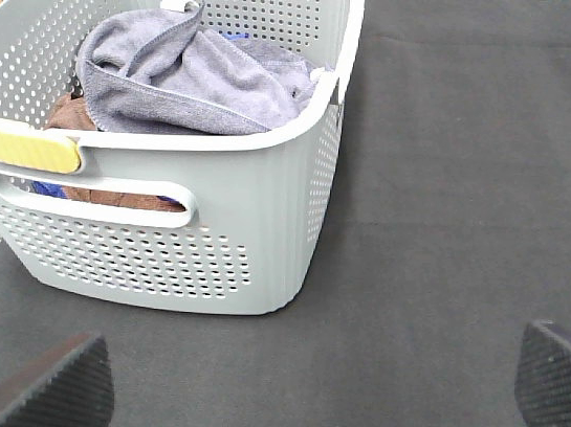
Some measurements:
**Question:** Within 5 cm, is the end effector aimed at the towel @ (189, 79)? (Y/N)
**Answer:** N

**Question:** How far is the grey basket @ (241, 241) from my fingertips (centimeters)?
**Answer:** Approximately 20 cm.

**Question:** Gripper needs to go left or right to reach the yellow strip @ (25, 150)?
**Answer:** Confirmed: left.

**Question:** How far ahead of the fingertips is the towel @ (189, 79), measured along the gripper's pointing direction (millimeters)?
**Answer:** Roughly 433 mm.

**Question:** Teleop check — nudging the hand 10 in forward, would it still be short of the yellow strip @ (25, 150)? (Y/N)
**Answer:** N

